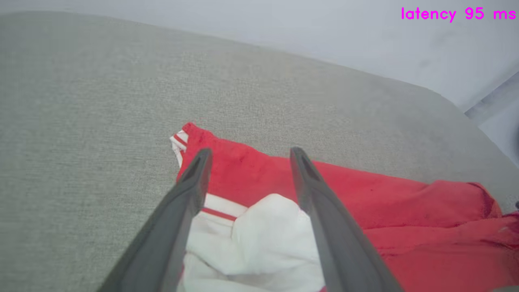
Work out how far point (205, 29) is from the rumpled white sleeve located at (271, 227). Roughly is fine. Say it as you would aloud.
twenty-two inches
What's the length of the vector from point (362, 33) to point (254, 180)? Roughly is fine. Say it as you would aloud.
twenty-five inches
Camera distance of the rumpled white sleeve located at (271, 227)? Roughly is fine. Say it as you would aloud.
six inches
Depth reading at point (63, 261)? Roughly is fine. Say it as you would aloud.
five inches
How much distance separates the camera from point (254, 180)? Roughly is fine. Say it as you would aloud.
eight inches
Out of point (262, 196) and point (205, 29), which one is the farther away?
point (205, 29)
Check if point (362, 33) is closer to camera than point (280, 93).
no
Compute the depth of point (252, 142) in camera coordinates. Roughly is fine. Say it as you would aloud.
nine inches
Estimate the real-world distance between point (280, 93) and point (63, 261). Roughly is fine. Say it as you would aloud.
eleven inches
